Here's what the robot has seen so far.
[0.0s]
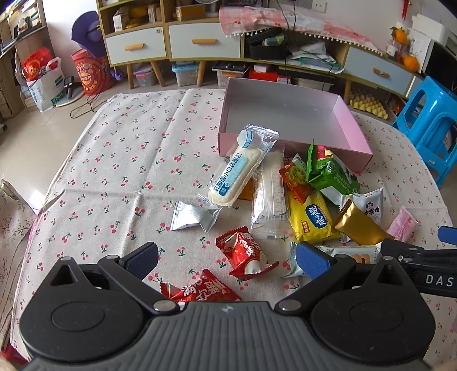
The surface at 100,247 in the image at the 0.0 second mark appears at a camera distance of 234 mm.
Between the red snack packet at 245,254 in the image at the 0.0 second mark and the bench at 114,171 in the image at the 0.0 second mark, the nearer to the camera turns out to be the red snack packet.
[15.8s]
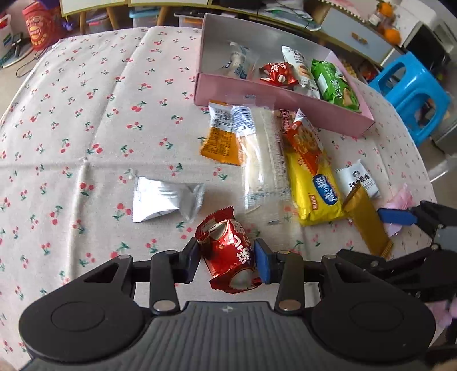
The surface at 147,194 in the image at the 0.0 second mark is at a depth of 281 mm.
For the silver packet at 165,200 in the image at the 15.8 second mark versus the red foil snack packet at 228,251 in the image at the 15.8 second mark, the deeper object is the silver packet.
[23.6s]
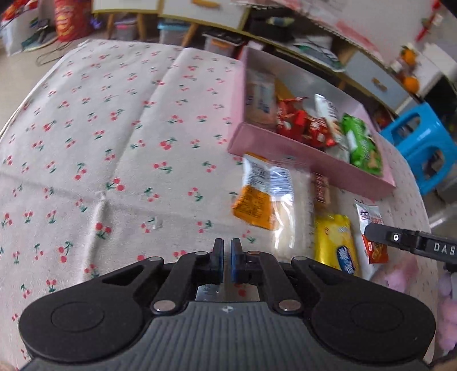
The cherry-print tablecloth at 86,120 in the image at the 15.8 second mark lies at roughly 188 mm from the camera.
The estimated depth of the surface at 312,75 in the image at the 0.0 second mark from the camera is 929 mm.
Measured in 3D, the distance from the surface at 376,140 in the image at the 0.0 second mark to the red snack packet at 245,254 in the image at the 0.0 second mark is 402 mm.
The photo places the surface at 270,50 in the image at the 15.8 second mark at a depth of 317 mm.
